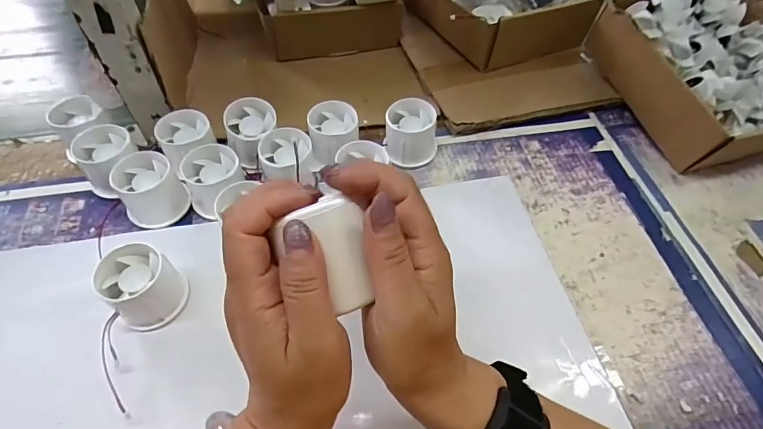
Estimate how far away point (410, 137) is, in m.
0.439
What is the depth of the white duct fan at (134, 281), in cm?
35.3
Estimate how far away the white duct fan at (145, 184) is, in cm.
40.8
